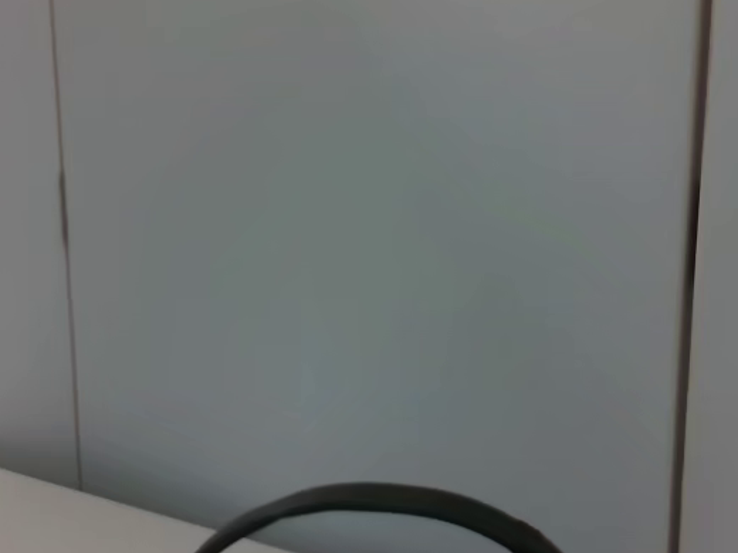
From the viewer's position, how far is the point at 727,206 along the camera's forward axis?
348mm

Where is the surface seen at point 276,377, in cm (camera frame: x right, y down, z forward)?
(-5.3, 5.8, 49.1)

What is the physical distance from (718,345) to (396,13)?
0.211 metres

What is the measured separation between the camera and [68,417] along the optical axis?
584 millimetres

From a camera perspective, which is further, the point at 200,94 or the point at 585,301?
the point at 200,94

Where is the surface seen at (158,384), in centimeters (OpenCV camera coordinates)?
(-13.1, 6.7, 54.0)

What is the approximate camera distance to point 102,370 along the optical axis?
56.2 cm

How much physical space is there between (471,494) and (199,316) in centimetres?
19.2

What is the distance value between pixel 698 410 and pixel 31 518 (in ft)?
1.271

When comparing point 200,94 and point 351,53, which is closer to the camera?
point 351,53

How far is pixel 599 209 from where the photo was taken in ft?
1.232

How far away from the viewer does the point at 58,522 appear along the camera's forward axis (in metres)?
0.522

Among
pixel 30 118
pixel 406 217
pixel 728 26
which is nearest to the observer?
pixel 728 26

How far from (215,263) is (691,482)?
0.280 meters

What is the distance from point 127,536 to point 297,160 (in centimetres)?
23.8

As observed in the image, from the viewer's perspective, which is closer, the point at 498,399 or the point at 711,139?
the point at 711,139

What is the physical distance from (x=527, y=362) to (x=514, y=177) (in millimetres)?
88

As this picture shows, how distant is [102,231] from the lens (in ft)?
1.771

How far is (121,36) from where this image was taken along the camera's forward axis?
503mm

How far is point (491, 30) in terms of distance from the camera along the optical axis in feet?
1.272

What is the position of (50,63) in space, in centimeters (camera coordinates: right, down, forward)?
(-19.3, -13.0, 53.4)

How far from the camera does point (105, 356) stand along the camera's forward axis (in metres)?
0.558

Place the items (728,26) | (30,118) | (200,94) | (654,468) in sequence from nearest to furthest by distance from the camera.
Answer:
(728,26), (654,468), (200,94), (30,118)
